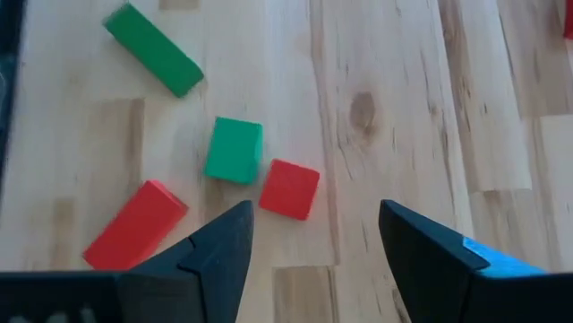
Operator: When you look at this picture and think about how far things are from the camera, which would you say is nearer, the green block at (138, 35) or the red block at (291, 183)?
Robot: The red block.
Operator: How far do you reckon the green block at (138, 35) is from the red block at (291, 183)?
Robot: 15.1 centimeters.
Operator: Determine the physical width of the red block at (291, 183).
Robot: 2.9 centimeters.
